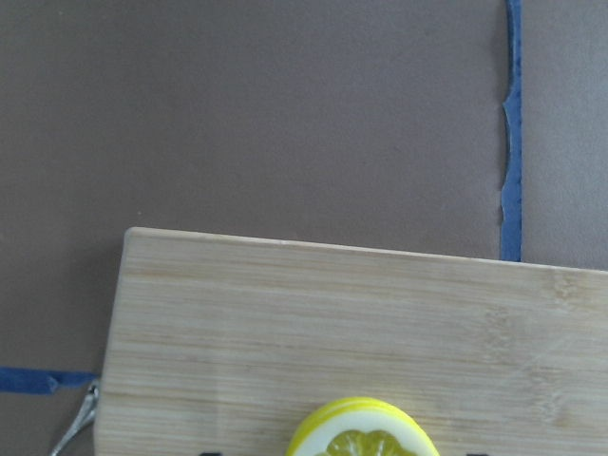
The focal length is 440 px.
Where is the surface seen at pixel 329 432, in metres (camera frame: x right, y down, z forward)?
(0.008, 0.073, 0.155)

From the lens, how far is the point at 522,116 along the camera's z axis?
8.45 inches

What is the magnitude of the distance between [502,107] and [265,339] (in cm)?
15.7

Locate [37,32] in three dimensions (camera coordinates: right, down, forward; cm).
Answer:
(-12.7, -9.2, 20.8)

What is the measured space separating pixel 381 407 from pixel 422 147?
0.12 m

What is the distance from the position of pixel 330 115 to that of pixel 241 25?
0.06 m

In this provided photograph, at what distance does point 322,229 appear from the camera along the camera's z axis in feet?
0.66

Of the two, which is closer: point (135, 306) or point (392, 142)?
point (135, 306)

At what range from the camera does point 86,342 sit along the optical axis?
0.19 m

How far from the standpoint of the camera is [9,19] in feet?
0.68

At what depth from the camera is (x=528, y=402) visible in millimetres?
177

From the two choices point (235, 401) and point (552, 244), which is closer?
point (235, 401)

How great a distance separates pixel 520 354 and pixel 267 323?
10.4 cm

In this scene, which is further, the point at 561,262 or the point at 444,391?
the point at 561,262

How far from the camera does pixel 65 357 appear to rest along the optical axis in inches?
7.35

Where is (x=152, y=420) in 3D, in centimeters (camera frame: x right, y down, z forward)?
(-5.8, 7.4, 16.7)

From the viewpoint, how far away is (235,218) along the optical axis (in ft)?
0.66

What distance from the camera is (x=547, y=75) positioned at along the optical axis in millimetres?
218

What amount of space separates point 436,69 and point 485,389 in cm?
14.8

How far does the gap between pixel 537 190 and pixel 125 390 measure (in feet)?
0.66

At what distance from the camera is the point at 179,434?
16.7 cm
